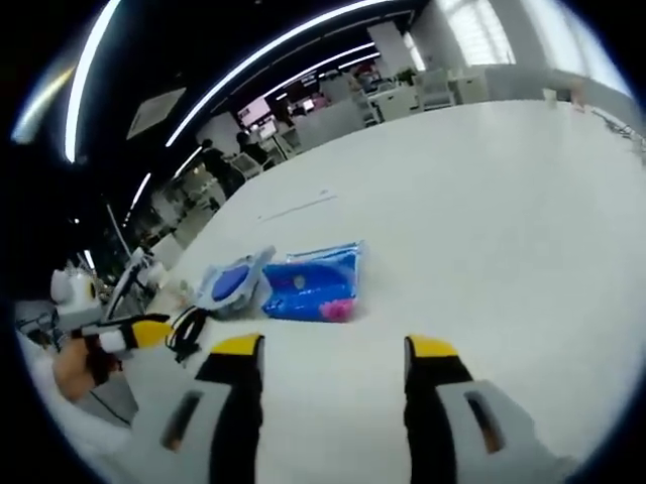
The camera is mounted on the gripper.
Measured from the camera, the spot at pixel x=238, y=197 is 960 mm away.
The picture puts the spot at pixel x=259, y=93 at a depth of 4093 mm.
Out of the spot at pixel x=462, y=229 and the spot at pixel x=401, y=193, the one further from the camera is the spot at pixel x=401, y=193.
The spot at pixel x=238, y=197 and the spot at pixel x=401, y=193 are 865 mm apart.
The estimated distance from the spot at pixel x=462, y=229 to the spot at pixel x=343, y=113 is 1180 mm.
